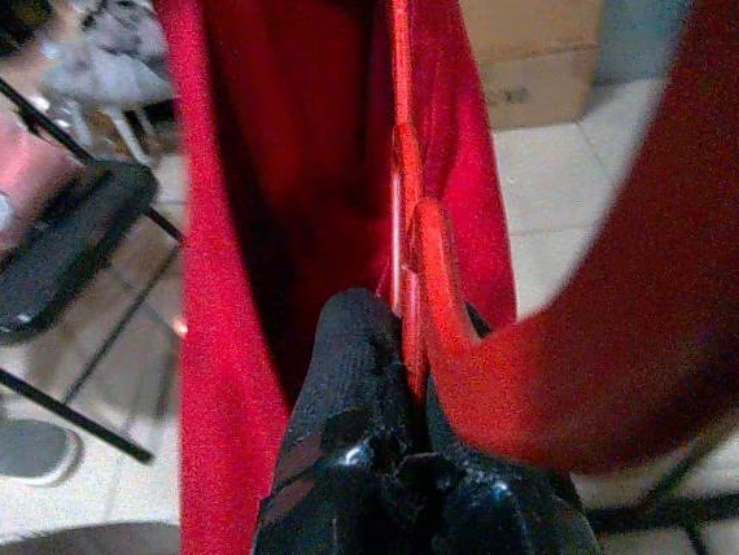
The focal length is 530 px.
Roughly how much farther back than the spot at pixel [371, 339] is the spot at pixel [302, 136]? [m]
Answer:
0.097m.
how far apart the spot at pixel [21, 200] and the spot at pixel [302, 136]
[m]
Answer:
0.840m.
The spot at pixel [21, 200] — depth? [m]
Answer:
0.822m.
Which is nearer to us in this shot, the spot at pixel [414, 205] or the spot at pixel [405, 515]?
Answer:
The spot at pixel [405, 515].
Give me the range from the camera to the spot at pixel [329, 376]. [m]
Answer:
0.070m.
